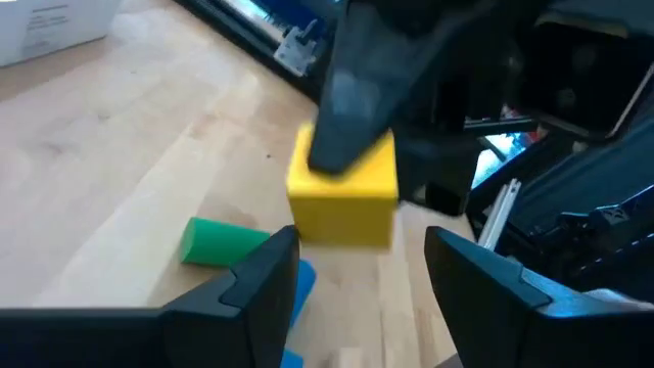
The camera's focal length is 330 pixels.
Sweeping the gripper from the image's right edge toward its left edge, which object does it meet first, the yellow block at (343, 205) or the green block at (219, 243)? The yellow block.
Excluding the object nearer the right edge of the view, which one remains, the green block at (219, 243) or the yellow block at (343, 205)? The green block.
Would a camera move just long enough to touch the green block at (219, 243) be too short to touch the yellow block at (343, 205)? No.
